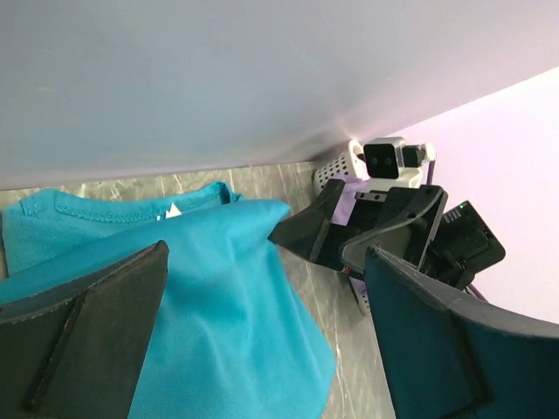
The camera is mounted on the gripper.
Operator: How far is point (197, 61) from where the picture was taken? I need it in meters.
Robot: About 0.142 m from the camera.
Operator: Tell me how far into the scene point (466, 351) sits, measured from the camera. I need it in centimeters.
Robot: About 6.8 cm.
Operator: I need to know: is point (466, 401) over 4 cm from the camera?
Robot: yes
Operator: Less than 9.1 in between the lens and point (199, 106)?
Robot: yes
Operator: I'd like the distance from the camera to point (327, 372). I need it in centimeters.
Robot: 30.1 cm or so.
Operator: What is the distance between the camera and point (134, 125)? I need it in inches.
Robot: Maybe 6.6 in.
